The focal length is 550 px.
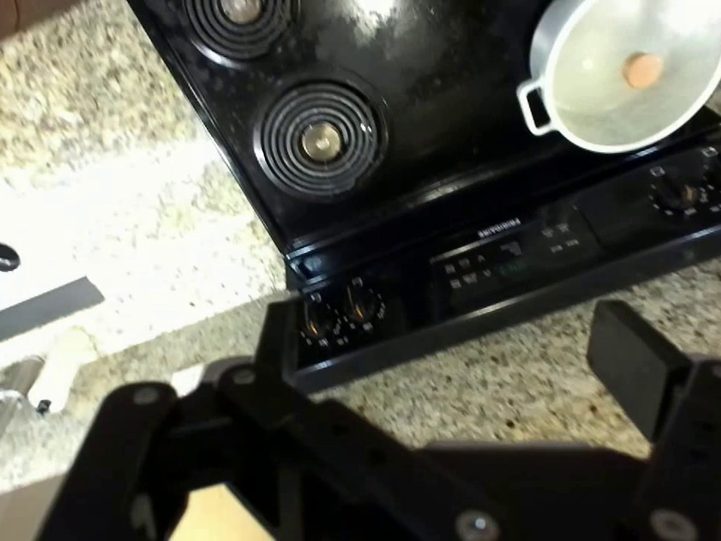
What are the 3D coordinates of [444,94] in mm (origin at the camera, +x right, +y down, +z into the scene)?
(134, -284, 893)

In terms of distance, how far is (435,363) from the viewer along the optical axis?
0.83 metres

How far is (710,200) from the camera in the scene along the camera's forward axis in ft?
2.52

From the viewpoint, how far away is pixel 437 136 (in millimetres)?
934

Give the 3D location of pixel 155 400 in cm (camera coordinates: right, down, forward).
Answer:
(-3.9, 2.5, 10.4)

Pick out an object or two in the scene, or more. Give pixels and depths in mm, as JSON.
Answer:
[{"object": "stove", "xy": [445, 112], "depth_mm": 911}, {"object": "lidded white pot", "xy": [641, 75], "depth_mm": 747}]

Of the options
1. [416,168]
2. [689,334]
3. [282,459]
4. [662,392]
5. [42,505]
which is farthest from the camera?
[416,168]

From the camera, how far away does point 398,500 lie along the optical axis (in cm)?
7.4

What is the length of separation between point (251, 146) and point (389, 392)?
45.6 centimetres

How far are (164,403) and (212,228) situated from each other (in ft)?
3.22

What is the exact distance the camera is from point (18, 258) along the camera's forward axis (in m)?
1.21

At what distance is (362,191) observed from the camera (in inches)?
38.44

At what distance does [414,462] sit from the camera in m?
0.08

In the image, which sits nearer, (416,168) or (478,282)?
(478,282)

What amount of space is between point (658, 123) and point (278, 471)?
89.1cm

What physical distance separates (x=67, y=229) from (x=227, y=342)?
1.210 feet

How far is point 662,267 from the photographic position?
779 mm

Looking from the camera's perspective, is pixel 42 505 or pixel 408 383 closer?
pixel 42 505
